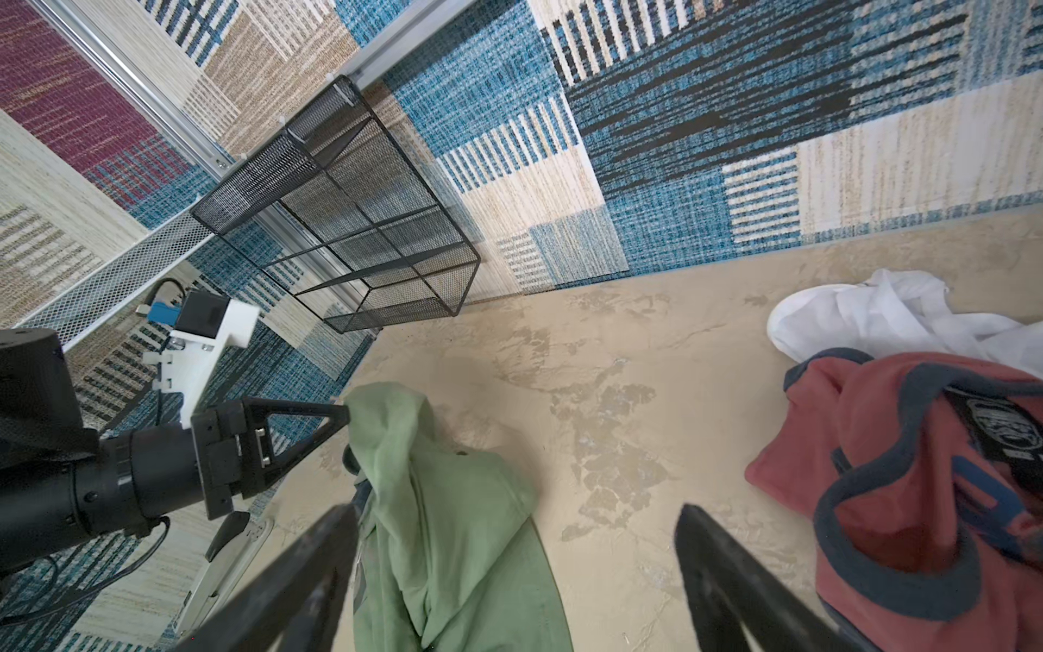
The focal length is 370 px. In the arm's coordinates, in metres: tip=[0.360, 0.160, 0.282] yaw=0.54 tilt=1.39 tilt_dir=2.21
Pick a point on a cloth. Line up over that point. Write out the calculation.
Cloth: pixel (454, 582)
Going straight down, the gripper lands: below the picture
Error right in the picture ~ -0.177 m
Error up in the picture ~ 0.077 m
Picture right, in the arm's axes = (cos(yaw), sin(yaw)) = (cos(0.54), sin(0.54)) = (0.858, 0.514)
Picture up, in the arm's axes = (-sin(yaw), cos(yaw)) = (-0.514, 0.858)
Move = error right * picture right + error up * picture up = -0.177 * (0.858, 0.514) + 0.077 * (-0.514, 0.858) = (-0.191, -0.025) m
New position = tip + move = (0.360, 0.160) + (-0.191, -0.025) = (0.169, 0.135) m
Distance to move = sqrt((-0.191)**2 + (-0.025)**2) = 0.193 m
Lined up before the move (within 0.02 m)? 0.193 >= 0.02, so no
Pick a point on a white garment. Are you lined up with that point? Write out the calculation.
White garment: pixel (888, 315)
Going straight down, the gripper lands: below the picture
Error right in the picture ~ 0.227 m
Error up in the picture ~ 0.188 m
Picture right, in the arm's axes = (cos(yaw), sin(yaw)) = (cos(0.54), sin(0.54)) = (0.858, 0.514)
Picture up, in the arm's axes = (-sin(yaw), cos(yaw)) = (-0.514, 0.858)
Move = error right * picture right + error up * picture up = 0.227 * (0.858, 0.514) + 0.188 * (-0.514, 0.858) = (0.098, 0.278) m
New position = tip + move = (0.360, 0.160) + (0.098, 0.278) = (0.458, 0.438) m
Distance to move = sqrt(0.098**2 + 0.278**2) = 0.295 m
Lined up (within 0.02 m)? 0.295 >= 0.02, so no
